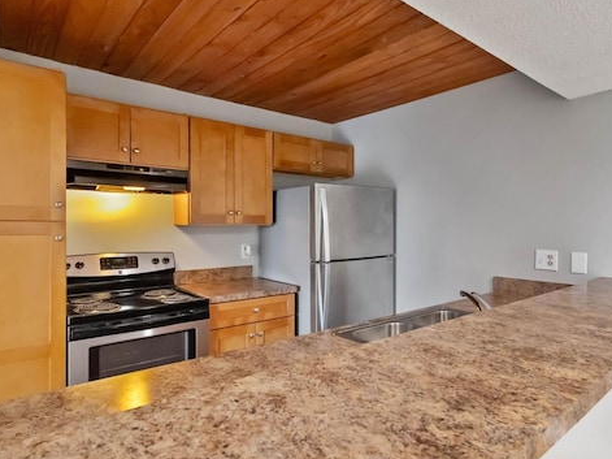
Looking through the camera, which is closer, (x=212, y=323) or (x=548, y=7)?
(x=548, y=7)

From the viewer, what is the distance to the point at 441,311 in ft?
6.39

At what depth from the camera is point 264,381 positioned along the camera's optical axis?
26.1 inches

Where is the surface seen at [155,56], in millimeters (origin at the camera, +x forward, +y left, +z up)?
(2238, 846, 969)

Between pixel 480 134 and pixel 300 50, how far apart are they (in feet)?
4.17

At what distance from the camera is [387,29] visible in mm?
1892

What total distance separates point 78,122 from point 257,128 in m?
1.27

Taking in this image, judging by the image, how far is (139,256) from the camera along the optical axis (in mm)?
2621

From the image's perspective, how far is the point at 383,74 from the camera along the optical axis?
2438 millimetres

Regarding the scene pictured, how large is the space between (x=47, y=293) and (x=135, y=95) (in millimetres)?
1413

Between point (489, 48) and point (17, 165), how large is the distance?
2.09m

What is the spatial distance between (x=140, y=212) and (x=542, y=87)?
2.58m

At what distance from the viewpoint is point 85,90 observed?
2411 millimetres

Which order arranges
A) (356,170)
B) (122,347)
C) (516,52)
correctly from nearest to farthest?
(516,52) → (122,347) → (356,170)

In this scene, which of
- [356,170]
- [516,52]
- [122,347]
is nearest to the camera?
[516,52]

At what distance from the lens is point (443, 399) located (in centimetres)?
61

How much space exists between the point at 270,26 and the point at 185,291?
1658 millimetres

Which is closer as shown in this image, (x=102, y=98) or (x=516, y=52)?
(x=516, y=52)

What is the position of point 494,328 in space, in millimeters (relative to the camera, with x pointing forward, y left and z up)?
(1036, -499, -262)

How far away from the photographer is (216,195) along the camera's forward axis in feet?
8.68

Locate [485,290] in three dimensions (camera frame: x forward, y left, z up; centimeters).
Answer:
(249, -114, -39)

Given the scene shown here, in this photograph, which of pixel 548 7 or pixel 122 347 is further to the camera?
pixel 122 347

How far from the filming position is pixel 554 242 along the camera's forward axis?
7.28 feet
